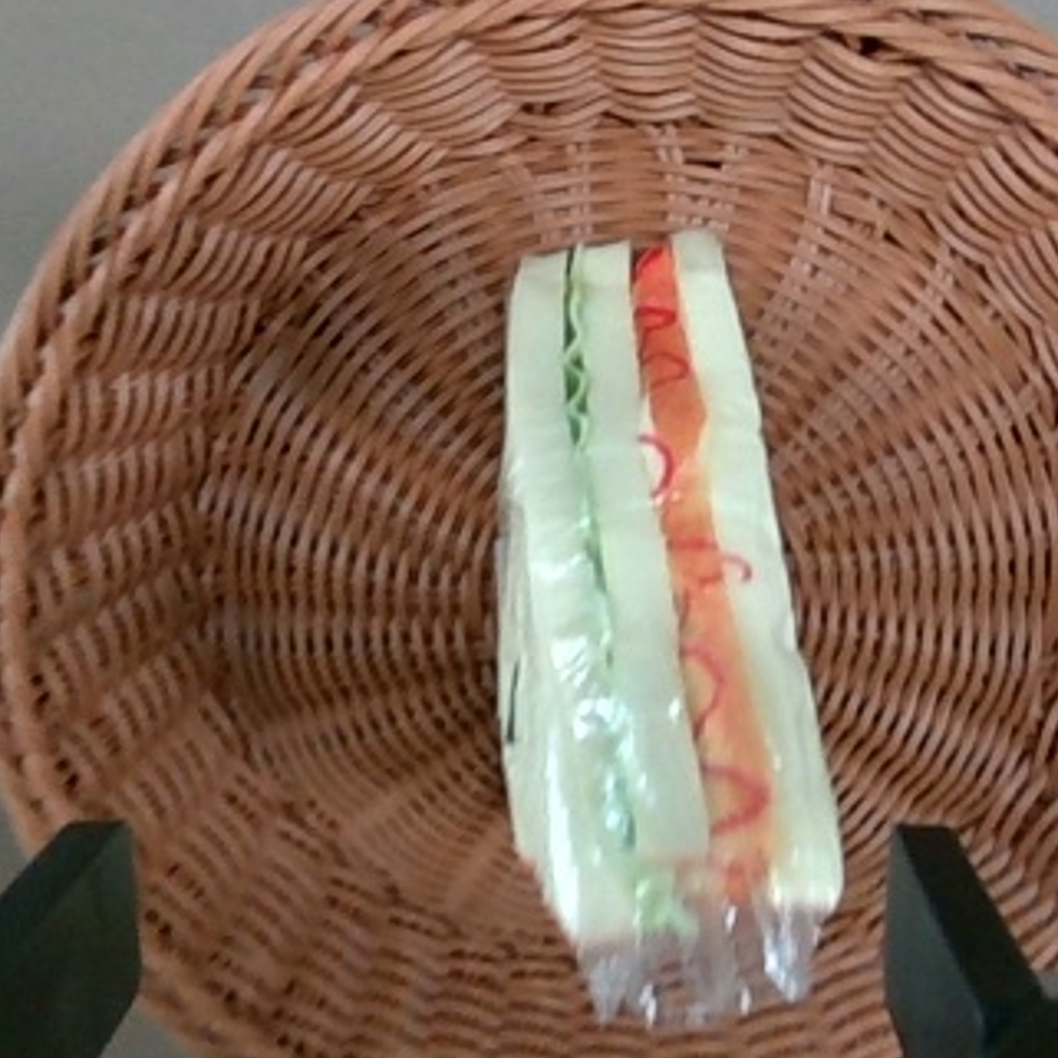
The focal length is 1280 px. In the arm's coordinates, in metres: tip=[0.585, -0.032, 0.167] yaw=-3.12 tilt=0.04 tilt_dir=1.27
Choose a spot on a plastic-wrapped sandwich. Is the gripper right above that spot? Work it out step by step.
Plastic-wrapped sandwich: pixel (657, 621)
Where the gripper would land: (547, 671)
Gap right in the image ≈ 0.019 m
Gap up in the image ≈ 0.008 m
Image right, in the arm's axes = (cos(yaw), sin(yaw)) = (cos(-3.12), sin(-3.12)) = (-1.000, -0.022)
Image up, in the arm's axes = (-sin(yaw), cos(yaw)) = (0.022, -1.000)
Move = gap right × image right + gap up × image up = 0.019 × (-1.000, -0.022) + 0.008 × (0.022, -1.000) = (-0.019, -0.008) m
Target = tip + move = (0.585, -0.032) + (-0.019, -0.008) = (0.566, -0.040) m
Length of the move = √((-0.019)² + (-0.008)²) = 0.021 m
Lined up (within 0.02 m)? 0.021 ≥ 0.02, so no
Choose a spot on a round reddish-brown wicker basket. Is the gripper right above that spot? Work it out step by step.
Round reddish-brown wicker basket: pixel (215, 489)
Where the gripper would land: (547, 671)
Gap right in the image ≈ -0.088 m
Gap up in the image ≈ 0.009 m
Image right, in the arm's axes = (cos(yaw), sin(yaw)) = (cos(-3.12), sin(-3.12)) = (-1.000, -0.022)
Image up, in the arm's axes = (-sin(yaw), cos(yaw)) = (0.022, -1.000)
Move = gap right × image right + gap up × image up = -0.088 × (-1.000, -0.022) + 0.009 × (0.022, -1.000) = (0.088, -0.007) m
Target = tip + move = (0.585, -0.032) + (0.088, -0.007) = (0.673, -0.039) m
Length of the move = √(0.088² + (-0.007)²) = 0.088 m
Lined up (within 0.02 m)? 0.088 ≥ 0.02, so no
